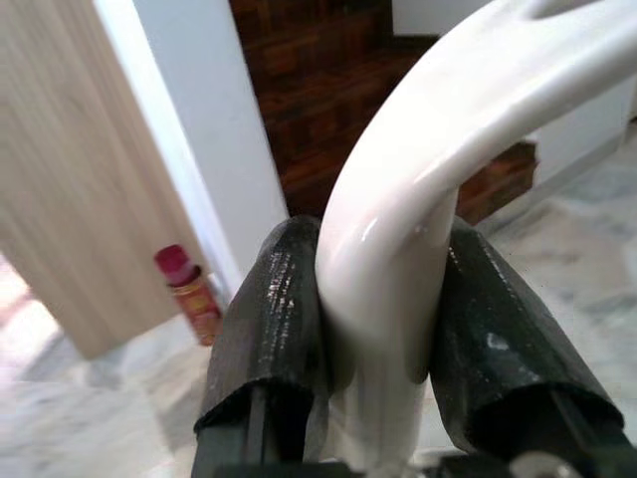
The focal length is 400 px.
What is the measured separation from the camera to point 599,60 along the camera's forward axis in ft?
0.23

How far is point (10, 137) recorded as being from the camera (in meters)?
0.90

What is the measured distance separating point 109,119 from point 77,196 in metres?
0.21

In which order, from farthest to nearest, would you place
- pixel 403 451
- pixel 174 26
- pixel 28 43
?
pixel 28 43, pixel 174 26, pixel 403 451

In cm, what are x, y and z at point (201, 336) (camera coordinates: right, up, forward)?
(-33.2, -29.3, 113.4)

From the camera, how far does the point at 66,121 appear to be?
0.94 meters

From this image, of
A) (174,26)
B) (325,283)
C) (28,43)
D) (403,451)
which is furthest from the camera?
(28,43)

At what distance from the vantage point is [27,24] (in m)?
0.85

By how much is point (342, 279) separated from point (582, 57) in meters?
0.06

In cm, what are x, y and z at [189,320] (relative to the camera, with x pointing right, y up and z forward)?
(-35.6, -24.2, 110.5)

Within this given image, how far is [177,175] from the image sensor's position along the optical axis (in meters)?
0.94

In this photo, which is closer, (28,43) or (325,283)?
(325,283)

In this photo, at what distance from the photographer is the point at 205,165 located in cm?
73.8

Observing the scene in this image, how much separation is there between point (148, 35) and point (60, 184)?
56.4 centimetres

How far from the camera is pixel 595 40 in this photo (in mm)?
68

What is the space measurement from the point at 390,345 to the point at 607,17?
65 mm

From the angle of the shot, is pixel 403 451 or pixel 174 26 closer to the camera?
pixel 403 451

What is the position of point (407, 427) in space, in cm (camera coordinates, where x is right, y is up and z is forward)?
(1.9, -4.1, 8.5)

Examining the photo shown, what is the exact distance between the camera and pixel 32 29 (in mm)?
854

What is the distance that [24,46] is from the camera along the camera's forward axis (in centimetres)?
85.7

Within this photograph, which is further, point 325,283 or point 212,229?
point 212,229

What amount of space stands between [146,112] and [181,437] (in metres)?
0.74

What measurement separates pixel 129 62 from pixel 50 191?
41.0 cm
